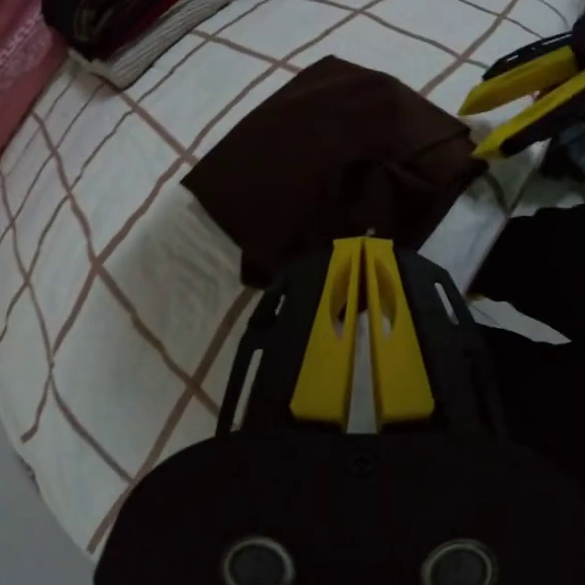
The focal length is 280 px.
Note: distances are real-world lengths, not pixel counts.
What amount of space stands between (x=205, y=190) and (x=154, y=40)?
0.469 meters

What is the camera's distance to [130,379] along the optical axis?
1.206 ft

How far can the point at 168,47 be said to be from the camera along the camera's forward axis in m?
0.471

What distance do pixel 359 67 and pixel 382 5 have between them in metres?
0.266

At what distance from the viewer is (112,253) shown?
0.395 meters

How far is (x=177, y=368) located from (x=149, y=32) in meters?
0.659

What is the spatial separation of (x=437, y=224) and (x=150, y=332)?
1.284ft

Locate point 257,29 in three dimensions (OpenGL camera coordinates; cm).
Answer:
(-10.1, 51.4, -41.3)

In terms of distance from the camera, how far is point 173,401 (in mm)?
349

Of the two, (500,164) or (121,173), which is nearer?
(500,164)

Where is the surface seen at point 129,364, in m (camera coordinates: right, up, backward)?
(-0.231, -0.106, -0.369)

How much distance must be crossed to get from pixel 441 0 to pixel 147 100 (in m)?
0.666

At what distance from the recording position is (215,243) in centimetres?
35.7

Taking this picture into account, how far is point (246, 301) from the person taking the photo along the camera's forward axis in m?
0.333

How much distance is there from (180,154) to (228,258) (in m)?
0.201

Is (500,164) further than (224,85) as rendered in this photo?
No

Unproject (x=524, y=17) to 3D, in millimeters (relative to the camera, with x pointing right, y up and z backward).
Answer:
(487, 600, -272)

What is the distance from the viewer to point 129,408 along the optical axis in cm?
36.6

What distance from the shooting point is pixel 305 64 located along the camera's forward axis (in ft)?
1.204

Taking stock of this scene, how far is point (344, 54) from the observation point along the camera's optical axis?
35.5cm
